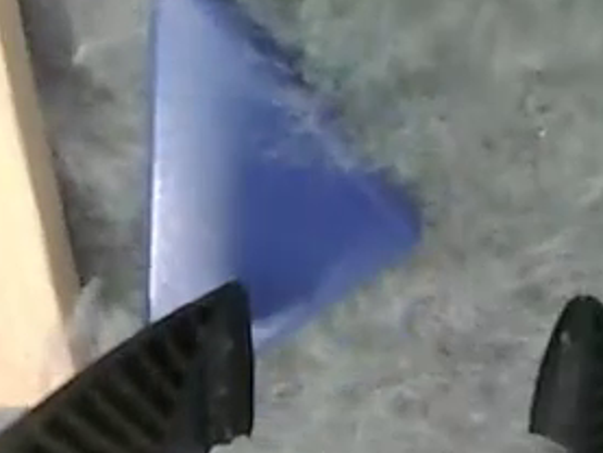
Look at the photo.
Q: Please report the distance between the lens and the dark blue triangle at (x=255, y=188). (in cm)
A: Roughly 13.4 centimetres.
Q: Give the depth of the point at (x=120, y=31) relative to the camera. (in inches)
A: The camera is 4.9 inches from the point at (x=120, y=31).
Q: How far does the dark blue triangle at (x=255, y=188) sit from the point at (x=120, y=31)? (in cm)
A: Around 2.8 centimetres.
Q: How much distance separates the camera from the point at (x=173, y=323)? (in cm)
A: Close to 11.6 centimetres.
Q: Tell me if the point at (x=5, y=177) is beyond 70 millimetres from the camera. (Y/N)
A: Y
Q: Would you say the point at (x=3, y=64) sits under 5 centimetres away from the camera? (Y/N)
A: N
